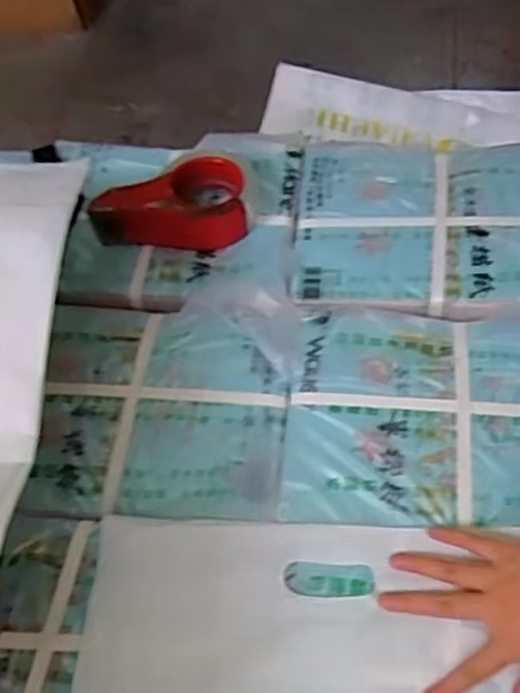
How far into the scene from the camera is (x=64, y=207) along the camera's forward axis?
62.5 cm

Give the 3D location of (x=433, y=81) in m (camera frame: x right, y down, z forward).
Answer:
(0.500, -0.764, 2.095)

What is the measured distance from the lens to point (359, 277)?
0.74 meters

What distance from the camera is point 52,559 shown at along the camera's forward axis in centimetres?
62.7

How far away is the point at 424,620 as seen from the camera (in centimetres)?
55.4

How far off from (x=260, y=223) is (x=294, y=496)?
0.993 feet

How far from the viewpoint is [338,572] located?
1.919 feet

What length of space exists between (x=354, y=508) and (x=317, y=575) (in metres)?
0.06

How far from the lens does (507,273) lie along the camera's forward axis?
2.325 feet

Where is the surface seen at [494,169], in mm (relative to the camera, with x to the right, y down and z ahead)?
(254, -192, 787)

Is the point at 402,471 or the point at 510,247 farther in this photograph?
the point at 510,247

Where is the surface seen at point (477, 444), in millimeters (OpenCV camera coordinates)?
(185, 83, 625)

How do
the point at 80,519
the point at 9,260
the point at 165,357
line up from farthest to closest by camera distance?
1. the point at 165,357
2. the point at 80,519
3. the point at 9,260

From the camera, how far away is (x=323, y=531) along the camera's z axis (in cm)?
60.5

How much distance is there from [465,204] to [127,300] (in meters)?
0.37

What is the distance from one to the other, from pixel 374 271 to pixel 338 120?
49.2cm

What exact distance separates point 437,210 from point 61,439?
0.44 metres

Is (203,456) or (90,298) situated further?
(90,298)

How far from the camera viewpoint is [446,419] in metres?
0.64

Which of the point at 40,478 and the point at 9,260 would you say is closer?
the point at 9,260

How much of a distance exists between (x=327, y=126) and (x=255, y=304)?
53.3 cm

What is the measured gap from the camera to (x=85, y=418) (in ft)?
2.26

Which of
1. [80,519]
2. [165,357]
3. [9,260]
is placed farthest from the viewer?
[165,357]
